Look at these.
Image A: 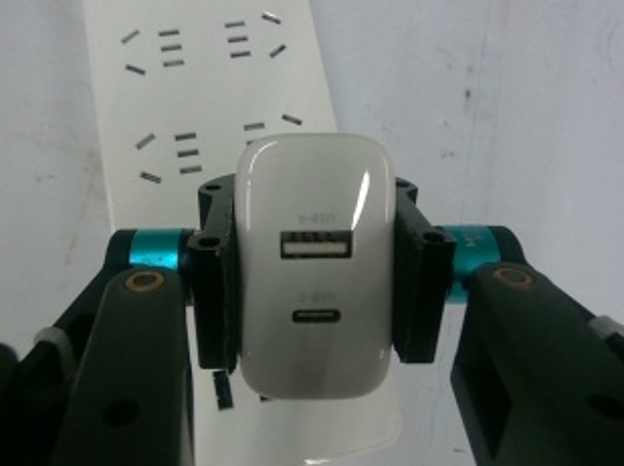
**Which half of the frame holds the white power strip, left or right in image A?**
Left.

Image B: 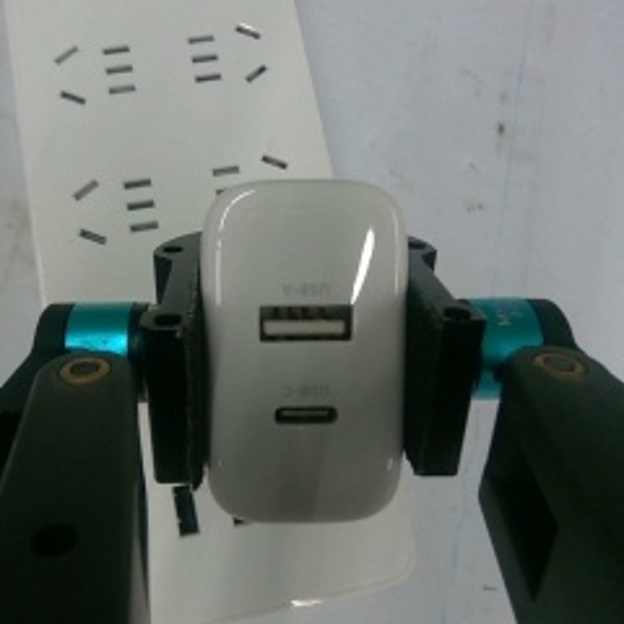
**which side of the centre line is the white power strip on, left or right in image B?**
Left.

